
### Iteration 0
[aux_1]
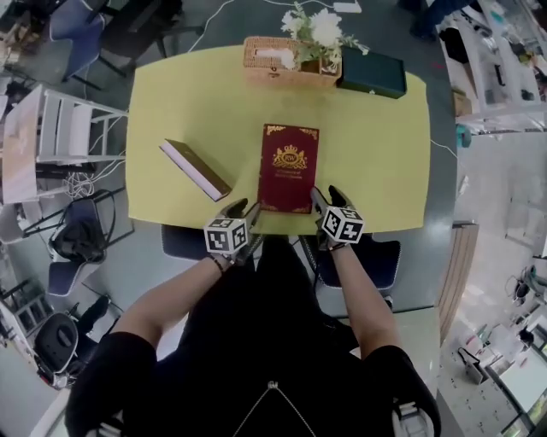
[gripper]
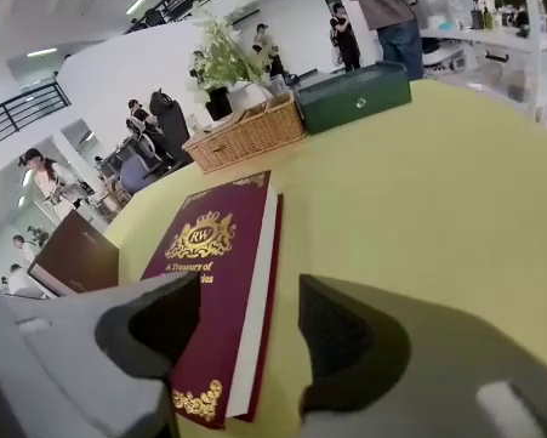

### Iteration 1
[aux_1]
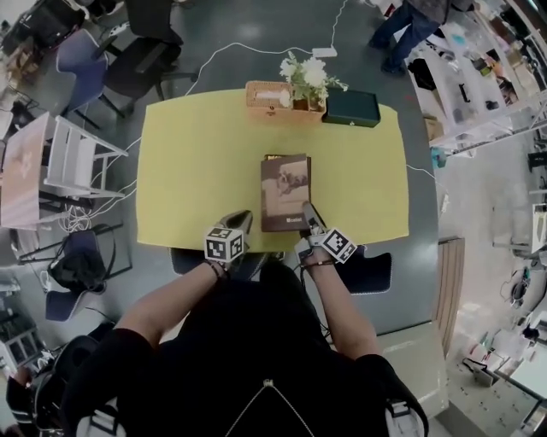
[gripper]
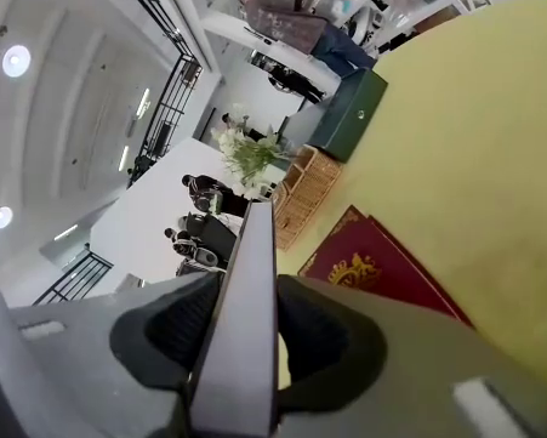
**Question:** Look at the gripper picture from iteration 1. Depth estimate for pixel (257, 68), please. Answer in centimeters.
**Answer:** 427 cm

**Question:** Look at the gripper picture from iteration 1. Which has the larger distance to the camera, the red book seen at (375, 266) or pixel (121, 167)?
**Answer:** Pixel (121, 167)

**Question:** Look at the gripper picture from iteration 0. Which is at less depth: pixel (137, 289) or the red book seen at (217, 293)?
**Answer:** Pixel (137, 289)

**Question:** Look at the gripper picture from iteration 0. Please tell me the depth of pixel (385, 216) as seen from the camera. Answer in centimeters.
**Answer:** 20 cm

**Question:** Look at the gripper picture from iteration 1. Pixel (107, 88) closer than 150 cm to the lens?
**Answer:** Nope

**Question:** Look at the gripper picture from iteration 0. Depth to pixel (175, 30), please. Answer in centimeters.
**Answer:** 177 cm

